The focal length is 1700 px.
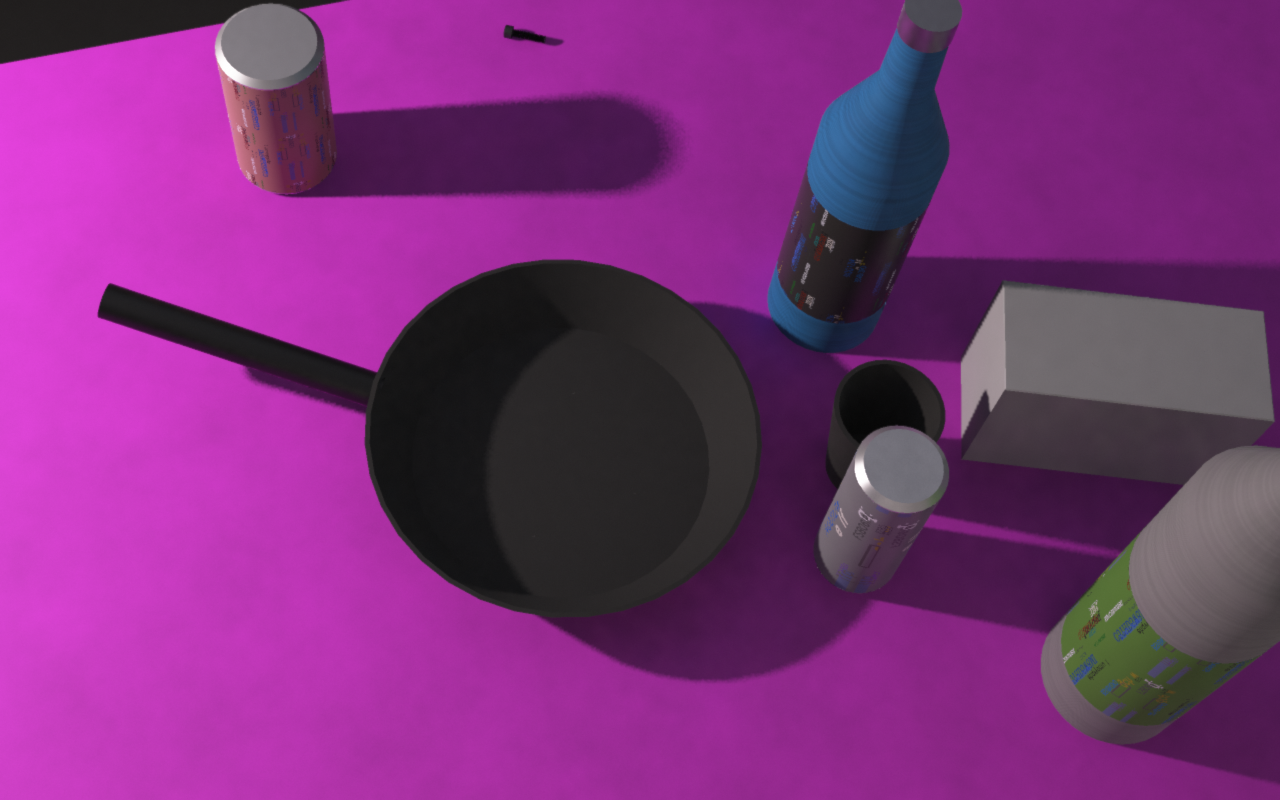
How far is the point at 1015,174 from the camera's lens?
1.199 metres

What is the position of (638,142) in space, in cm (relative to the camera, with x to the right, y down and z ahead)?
(-0.1, -17.9, 118.2)

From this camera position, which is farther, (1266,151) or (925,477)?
(1266,151)

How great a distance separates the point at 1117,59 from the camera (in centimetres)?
125.5

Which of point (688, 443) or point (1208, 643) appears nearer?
point (1208, 643)

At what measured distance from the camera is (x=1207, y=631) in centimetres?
85.1

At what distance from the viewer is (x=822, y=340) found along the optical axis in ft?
3.627

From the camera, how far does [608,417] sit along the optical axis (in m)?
1.080

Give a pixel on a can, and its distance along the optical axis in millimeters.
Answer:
[277,97], 1039 millimeters

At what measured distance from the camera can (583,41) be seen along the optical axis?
1.217 metres

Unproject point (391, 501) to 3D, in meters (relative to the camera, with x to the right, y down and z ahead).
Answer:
(-0.147, 0.060, 1.005)

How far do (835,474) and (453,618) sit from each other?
252 millimetres

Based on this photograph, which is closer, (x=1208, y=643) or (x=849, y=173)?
(x=1208, y=643)

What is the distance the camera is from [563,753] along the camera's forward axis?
984 mm

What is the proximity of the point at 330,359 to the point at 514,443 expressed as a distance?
0.125 m

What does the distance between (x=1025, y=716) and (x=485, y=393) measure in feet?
1.268

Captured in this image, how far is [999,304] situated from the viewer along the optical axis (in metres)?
1.041

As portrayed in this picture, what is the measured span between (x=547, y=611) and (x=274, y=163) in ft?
1.158
